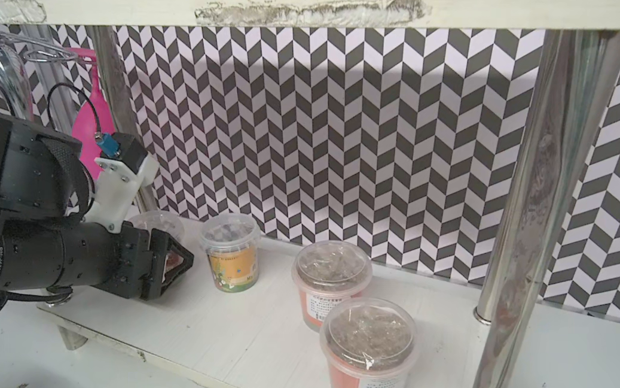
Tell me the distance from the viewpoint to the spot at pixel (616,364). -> 17.0 in
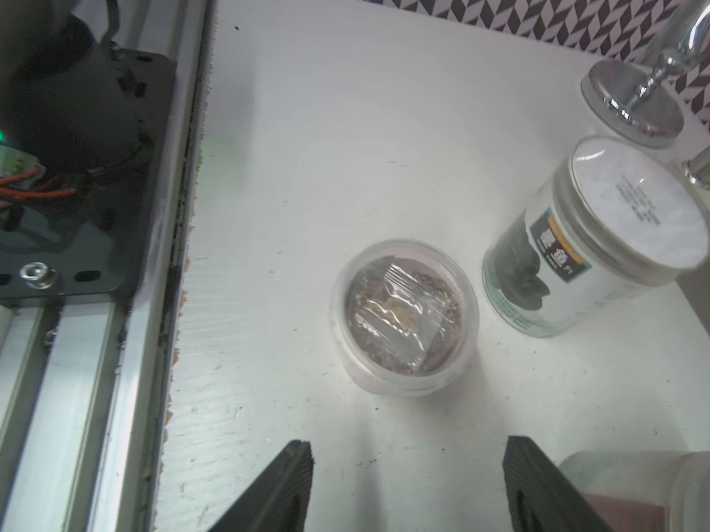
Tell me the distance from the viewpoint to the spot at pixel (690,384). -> 7.8 in
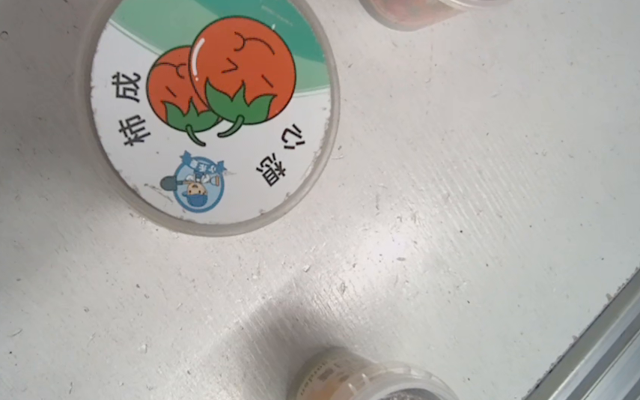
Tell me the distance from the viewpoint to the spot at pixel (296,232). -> 10.0 in
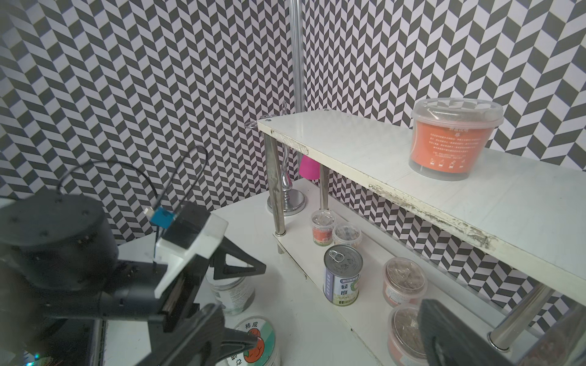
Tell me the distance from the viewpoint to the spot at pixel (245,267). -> 12.0 in
